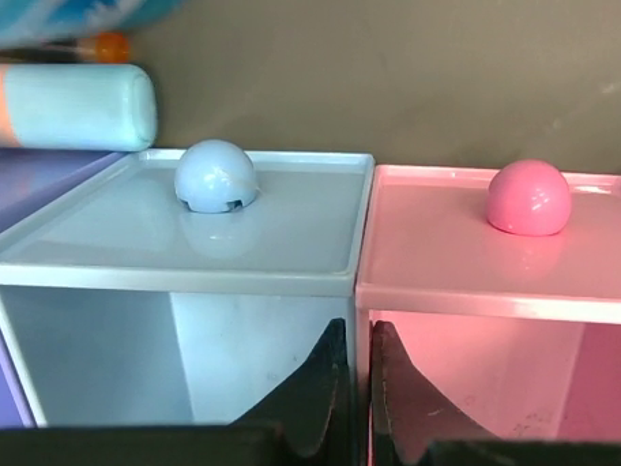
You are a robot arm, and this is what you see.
Give the depth of the point at [530, 368] relative to the camera.
(A) 8.8 cm
(B) 18.2 cm
=> B
camera to the point at [46, 233] distance pls
(A) 12.4 cm
(B) 22.8 cm
=> A
Check if the point at [603, 226] is closer to camera than the point at [452, 173].
(A) No
(B) Yes
=> B
Distance from camera: which is greater, the point at [255, 394] or the point at [605, 120]?
(A) the point at [605, 120]
(B) the point at [255, 394]
=> B
the point at [595, 93] further than 6 cm from cam
(A) No
(B) Yes
=> B
